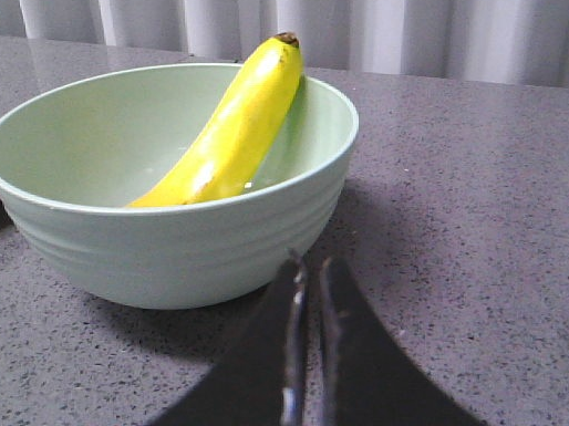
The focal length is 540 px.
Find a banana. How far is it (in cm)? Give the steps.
Pixel: (225, 157)
Endpoints: (209, 118), (262, 161)
Apparent span = √((262 − 209)² + (161 − 118)²) = 68 px
Real span ≈ 4.3 cm
Distance = focal length × real span / apparent span = 540 × 4.3 / 68 = 34.1 cm
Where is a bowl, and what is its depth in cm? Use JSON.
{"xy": [79, 149], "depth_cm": 34.9}
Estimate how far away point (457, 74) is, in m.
0.685
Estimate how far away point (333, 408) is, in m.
0.064
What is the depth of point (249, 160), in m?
0.340
